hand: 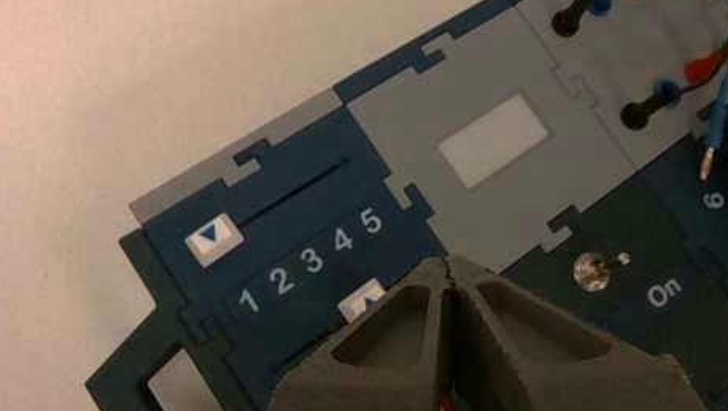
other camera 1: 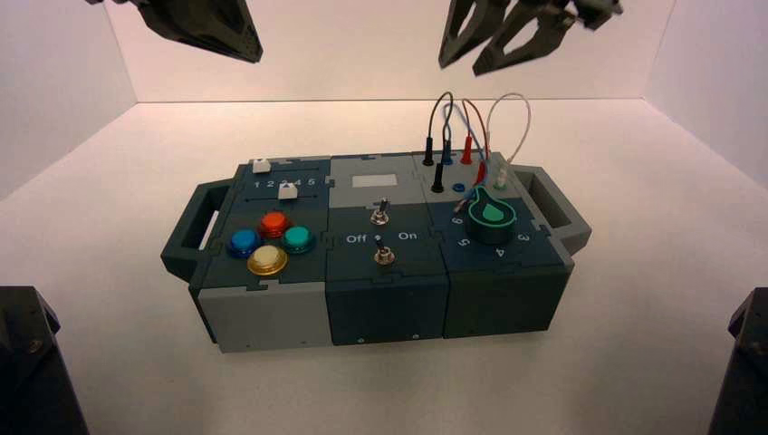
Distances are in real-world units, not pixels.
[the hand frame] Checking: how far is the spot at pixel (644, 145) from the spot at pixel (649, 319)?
8.2 cm
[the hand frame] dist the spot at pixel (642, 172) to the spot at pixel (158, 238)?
21.8 cm
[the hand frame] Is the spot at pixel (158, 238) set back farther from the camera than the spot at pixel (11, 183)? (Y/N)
N
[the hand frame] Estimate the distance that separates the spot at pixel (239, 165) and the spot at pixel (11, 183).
14.9 cm
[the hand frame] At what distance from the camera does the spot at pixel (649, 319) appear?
30.2 cm
